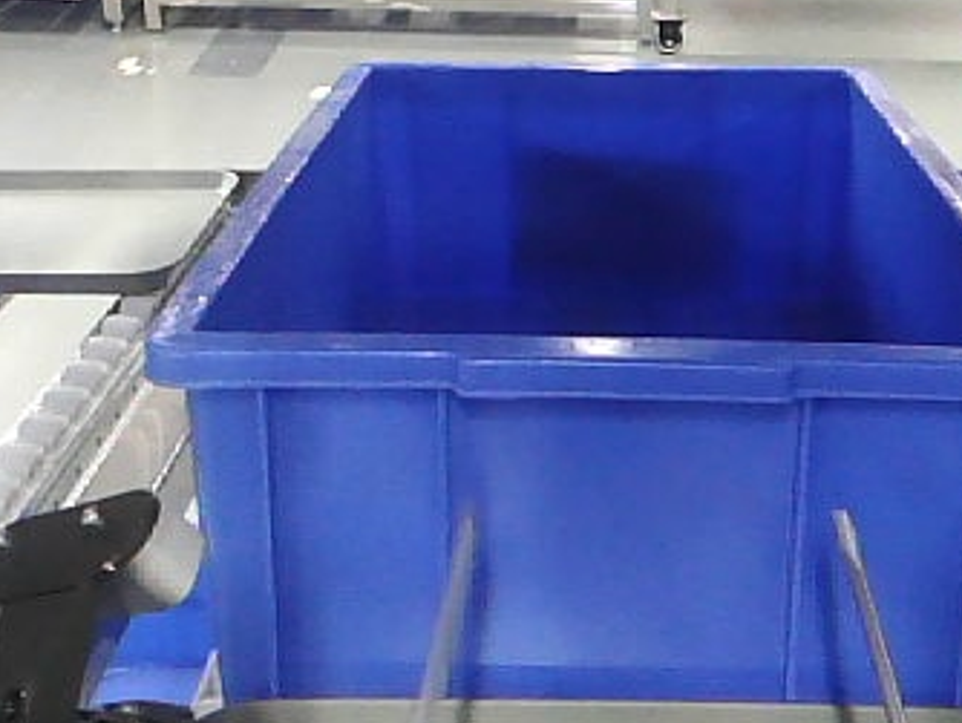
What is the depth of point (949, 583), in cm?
55.6
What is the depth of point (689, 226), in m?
0.979
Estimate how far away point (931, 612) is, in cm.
56.0
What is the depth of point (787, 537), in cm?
54.8
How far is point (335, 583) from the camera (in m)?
0.559
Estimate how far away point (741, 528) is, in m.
0.548
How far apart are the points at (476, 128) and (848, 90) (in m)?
0.251
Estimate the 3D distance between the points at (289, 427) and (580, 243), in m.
0.469
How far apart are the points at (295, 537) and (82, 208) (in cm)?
71.0
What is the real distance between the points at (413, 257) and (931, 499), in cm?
51.8
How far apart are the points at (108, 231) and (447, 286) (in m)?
0.321
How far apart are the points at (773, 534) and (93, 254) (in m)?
0.700
